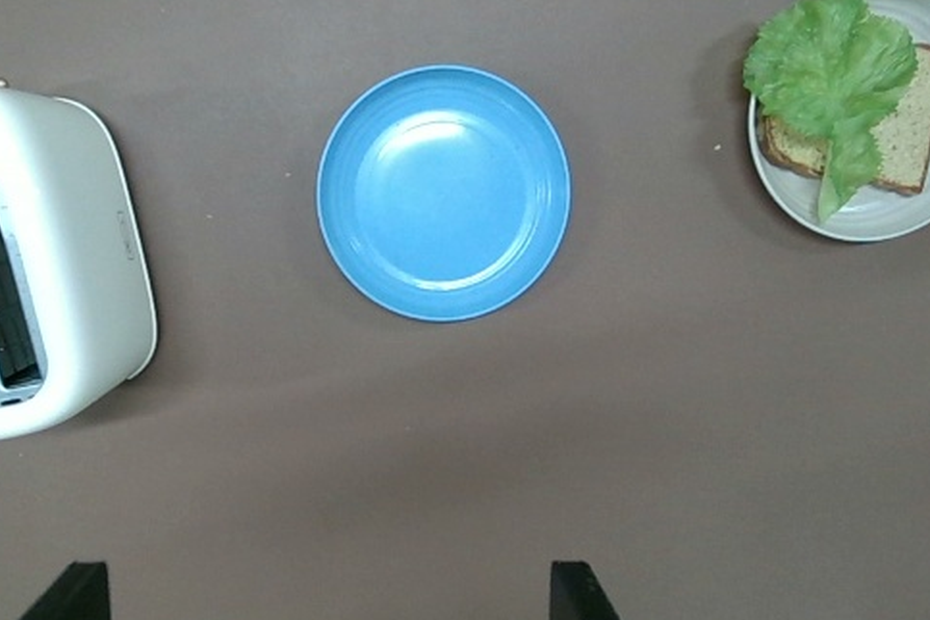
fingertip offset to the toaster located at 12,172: 211 millimetres to the left; 111 millimetres up; 292 millimetres forward.
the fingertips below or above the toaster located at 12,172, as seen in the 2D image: Below.
